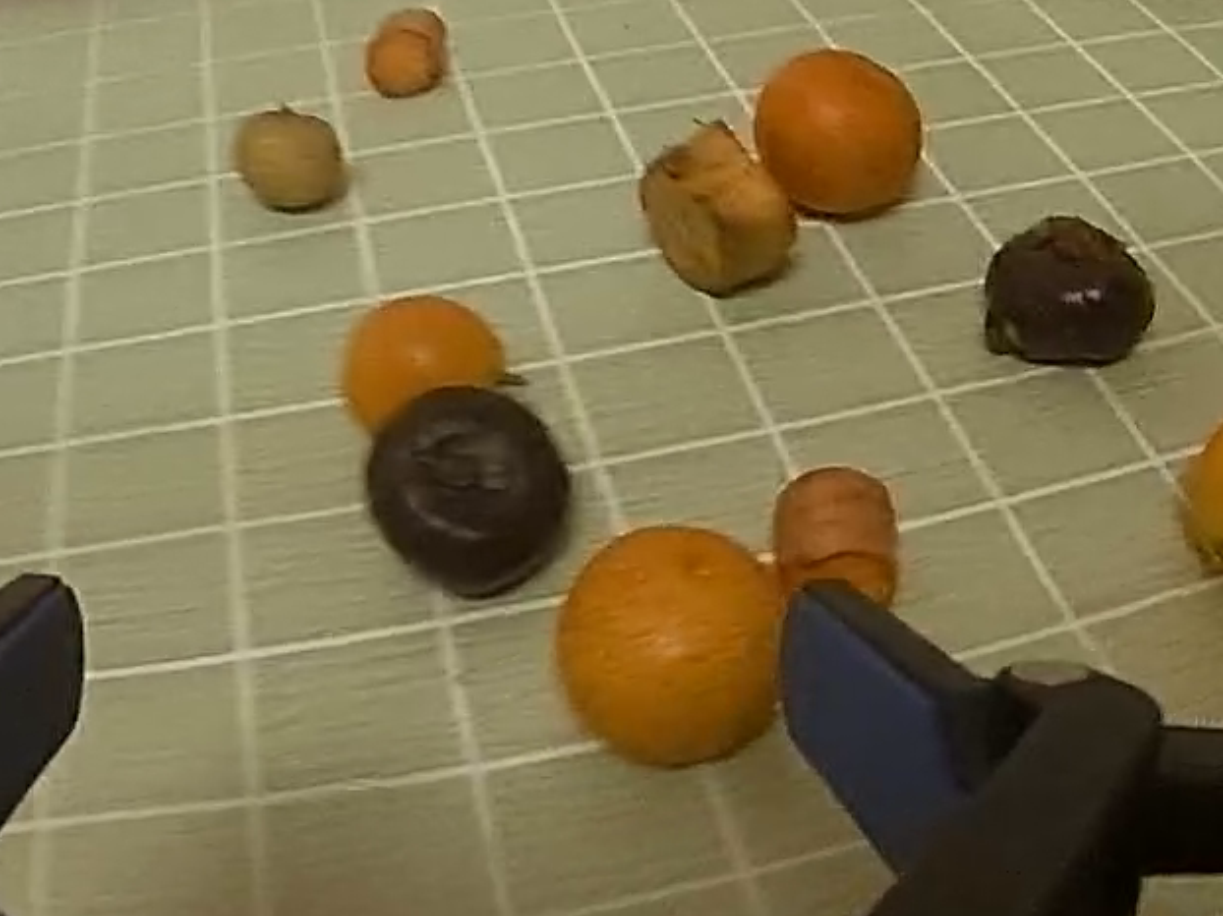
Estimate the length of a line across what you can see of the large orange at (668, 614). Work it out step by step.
Real size ≈ 3.9 cm
Opposite edges: (662, 766), (673, 526)
Apparent size = √((673 − 662)² + (766 − 526)²) = 240 px
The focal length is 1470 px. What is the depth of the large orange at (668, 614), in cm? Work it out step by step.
Depth = focal length × real size / apparent size = 1470 × 3.9 / 240 = 23.9 cm
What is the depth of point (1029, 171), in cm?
36.7
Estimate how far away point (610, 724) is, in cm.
22.3
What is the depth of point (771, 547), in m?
0.271
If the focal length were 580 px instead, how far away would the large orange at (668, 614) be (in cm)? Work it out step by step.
Depth = focal length × real size / apparent size = 580 × 3.9 / 240 = 9.4 cm
